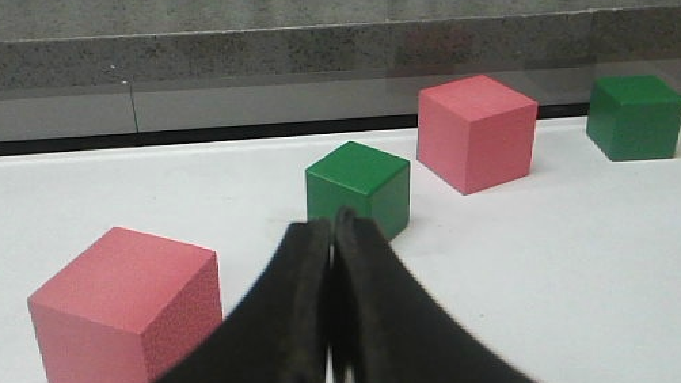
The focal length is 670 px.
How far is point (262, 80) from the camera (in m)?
0.53
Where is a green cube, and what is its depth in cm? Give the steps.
Pixel: (635, 112)
Edges: (635, 76), (635, 159)
Size in pixels = 159 − 76 = 83 px
Real size ≈ 6.4 cm
Depth = focal length × real size ÷ size in pixels = 670 × 6.4 ÷ 83 = 51.7 cm
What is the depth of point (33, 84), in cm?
50.6
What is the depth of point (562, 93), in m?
0.56
